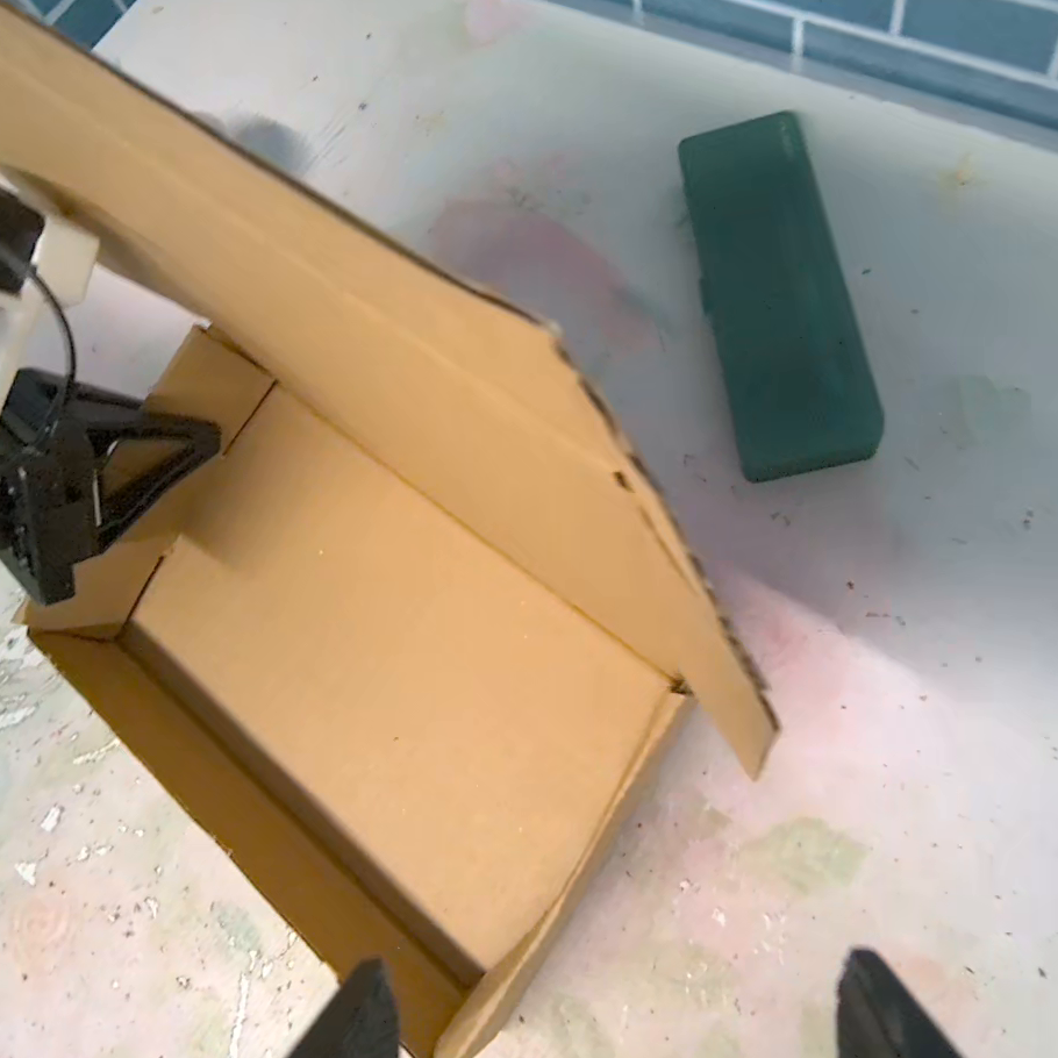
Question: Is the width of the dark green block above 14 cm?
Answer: Nope

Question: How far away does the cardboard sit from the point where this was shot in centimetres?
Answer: 38 cm

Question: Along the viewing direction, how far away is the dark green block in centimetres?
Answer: 40 cm

